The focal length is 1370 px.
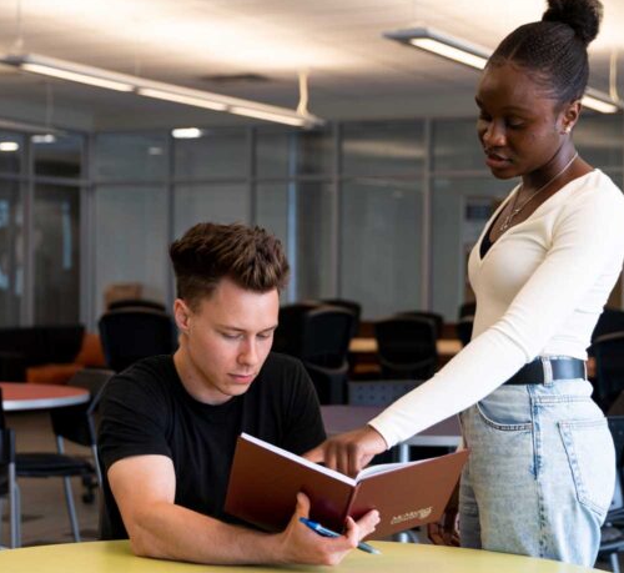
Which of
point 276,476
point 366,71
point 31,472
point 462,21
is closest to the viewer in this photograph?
point 276,476

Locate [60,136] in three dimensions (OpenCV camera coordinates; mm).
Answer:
(-2660, -1583, 14653)

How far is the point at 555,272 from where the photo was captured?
84.2 inches

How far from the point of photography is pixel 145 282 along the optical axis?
589 inches

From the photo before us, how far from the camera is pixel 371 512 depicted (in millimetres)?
1965

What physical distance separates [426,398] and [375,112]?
38.5ft

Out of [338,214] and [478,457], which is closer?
[478,457]

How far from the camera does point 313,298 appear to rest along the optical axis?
46.6 feet

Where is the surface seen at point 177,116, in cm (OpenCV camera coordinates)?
(-142, -179, 1461)

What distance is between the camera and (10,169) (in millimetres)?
14105

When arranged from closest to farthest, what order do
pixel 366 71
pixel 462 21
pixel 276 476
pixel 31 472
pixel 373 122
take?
pixel 276 476, pixel 31 472, pixel 462 21, pixel 366 71, pixel 373 122

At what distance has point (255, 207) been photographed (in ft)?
47.3

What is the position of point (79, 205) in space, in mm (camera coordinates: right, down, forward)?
(-2539, -883, 15079)

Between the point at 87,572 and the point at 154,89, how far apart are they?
25.4 ft

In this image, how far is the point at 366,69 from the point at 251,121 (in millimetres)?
2919

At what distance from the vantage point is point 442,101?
13248 mm

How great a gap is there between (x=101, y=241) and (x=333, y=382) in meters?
8.68

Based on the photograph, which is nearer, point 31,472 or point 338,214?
point 31,472

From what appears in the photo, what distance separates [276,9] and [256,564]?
7.20 meters

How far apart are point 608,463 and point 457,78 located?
32.1ft

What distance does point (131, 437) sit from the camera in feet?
7.11

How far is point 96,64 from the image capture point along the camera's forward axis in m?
11.3
